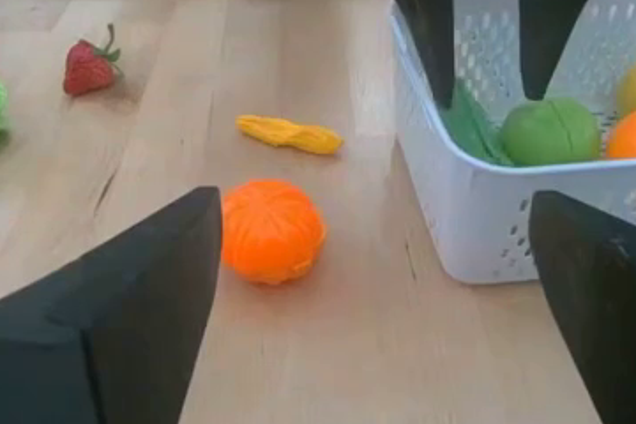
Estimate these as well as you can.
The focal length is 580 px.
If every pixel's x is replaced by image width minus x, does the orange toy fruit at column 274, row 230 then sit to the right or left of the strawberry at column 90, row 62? Left.
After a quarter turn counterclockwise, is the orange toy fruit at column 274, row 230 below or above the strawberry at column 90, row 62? Above.
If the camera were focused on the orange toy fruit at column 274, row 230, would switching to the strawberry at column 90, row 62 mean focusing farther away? Yes.
